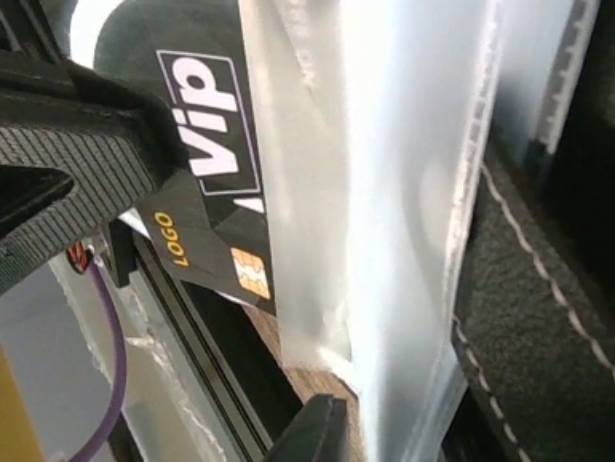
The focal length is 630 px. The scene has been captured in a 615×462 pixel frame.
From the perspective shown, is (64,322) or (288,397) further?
(64,322)

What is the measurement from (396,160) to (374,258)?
16 mm

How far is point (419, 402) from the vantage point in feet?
0.265

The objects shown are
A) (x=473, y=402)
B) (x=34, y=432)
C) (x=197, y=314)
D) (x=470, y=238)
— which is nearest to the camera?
(x=470, y=238)

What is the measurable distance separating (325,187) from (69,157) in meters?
0.050

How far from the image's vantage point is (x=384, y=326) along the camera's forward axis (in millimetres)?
81

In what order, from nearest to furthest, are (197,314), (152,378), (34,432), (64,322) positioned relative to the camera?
(197,314) < (152,378) < (34,432) < (64,322)

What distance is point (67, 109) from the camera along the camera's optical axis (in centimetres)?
11.2

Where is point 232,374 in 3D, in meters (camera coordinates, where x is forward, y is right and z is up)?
(0.221, -0.025, -0.049)

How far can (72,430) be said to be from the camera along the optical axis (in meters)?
3.236

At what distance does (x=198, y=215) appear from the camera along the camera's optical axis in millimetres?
124

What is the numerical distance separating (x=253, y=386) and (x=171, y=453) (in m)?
0.264

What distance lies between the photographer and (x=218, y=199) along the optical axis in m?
0.118

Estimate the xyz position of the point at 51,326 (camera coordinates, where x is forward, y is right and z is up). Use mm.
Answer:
(3518, -1354, -509)

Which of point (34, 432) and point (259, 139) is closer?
point (259, 139)

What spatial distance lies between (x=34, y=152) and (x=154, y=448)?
479 mm

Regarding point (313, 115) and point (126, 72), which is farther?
point (126, 72)

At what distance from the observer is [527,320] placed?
0.056 m

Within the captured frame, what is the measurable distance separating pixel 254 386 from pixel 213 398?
5.9 centimetres

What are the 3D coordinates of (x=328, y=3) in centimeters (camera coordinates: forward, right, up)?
(7.3, 0.2, 2.7)

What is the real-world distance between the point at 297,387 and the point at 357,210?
0.320 ft

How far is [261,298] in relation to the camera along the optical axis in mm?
132

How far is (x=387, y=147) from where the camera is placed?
0.231ft
